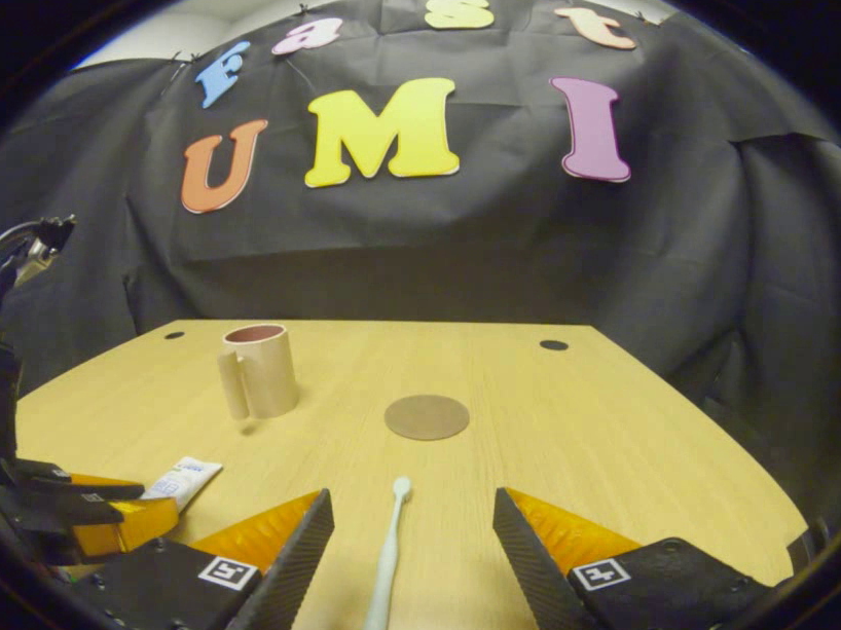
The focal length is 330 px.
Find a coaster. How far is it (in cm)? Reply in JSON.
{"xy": [427, 417], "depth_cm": 34.7}
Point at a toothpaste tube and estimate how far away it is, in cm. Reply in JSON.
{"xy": [186, 476], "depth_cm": 21.5}
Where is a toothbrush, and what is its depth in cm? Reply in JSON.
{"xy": [386, 577], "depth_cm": 15.3}
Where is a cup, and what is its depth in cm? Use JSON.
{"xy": [260, 370], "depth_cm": 31.5}
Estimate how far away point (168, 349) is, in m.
0.560
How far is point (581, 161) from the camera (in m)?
0.506
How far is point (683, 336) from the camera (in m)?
0.628
